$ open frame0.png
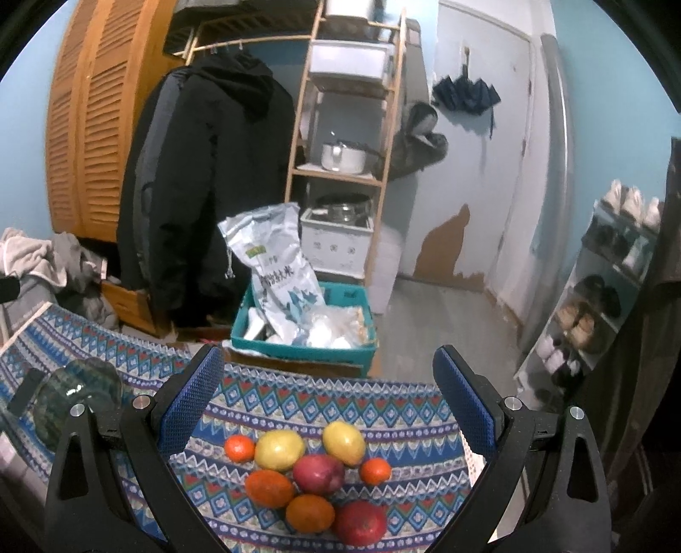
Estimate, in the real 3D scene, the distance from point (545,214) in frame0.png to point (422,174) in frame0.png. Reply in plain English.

About 32.1 in apart.

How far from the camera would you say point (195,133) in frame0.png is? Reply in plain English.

It's about 20.9 in away.

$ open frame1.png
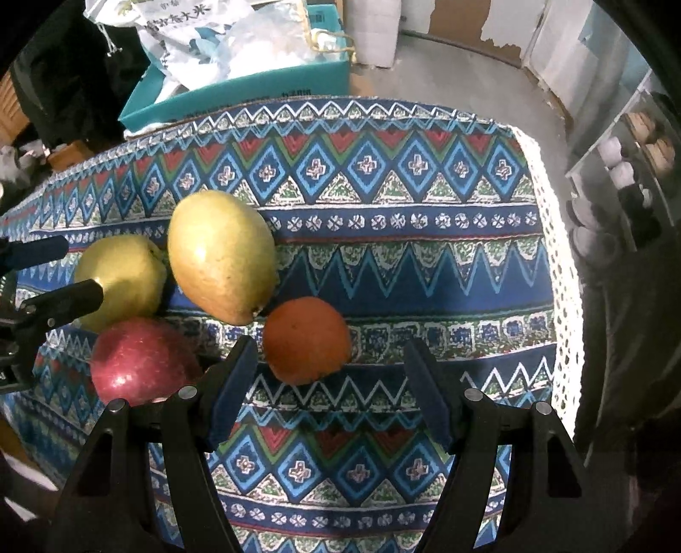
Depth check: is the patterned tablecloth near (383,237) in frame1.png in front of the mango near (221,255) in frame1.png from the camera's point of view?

nope

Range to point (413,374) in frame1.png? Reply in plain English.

3.8 in, roughly.

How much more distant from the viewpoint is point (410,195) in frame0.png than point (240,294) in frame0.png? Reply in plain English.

12.4 in.

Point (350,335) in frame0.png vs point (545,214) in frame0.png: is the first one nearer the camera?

yep

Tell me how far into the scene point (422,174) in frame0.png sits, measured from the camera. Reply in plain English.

About 55.0 in from the camera.

